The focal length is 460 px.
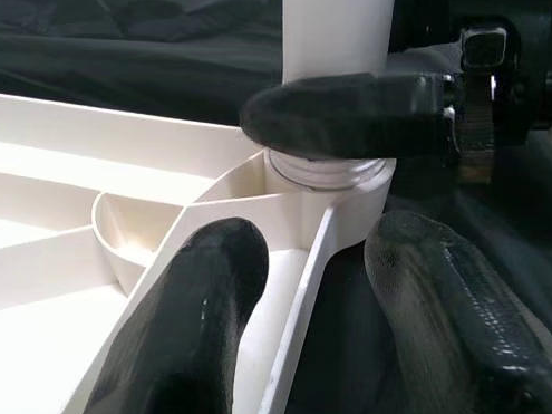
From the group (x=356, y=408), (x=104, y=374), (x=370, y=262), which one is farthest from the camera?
(x=356, y=408)

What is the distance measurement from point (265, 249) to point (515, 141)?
9.0 centimetres

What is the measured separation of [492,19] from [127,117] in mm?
159

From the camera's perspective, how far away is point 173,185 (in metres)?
0.213

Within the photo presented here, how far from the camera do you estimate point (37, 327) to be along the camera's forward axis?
16.4 centimetres

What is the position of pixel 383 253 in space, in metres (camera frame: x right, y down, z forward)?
(0.020, 0.009, 0.086)

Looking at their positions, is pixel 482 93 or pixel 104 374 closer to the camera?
pixel 104 374

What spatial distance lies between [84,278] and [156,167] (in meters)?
0.072

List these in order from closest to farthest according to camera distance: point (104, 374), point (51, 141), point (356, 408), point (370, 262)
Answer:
point (104, 374), point (370, 262), point (356, 408), point (51, 141)

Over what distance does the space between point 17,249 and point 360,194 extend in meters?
0.124

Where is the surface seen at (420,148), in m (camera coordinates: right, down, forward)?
(0.041, -0.016, 0.129)

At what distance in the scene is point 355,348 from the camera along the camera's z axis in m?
0.166

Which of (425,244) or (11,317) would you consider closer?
(425,244)

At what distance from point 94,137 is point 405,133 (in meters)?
0.167

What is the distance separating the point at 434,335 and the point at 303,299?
74mm

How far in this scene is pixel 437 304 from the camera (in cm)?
6.4

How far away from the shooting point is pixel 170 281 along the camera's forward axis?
0.070 meters

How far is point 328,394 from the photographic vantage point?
0.505 feet

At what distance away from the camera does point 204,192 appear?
0.195 metres

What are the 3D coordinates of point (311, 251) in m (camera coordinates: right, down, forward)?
(0.012, 0.014, 0.146)

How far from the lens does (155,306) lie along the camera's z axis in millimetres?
66

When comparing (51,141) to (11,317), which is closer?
(11,317)

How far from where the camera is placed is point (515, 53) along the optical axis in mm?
124
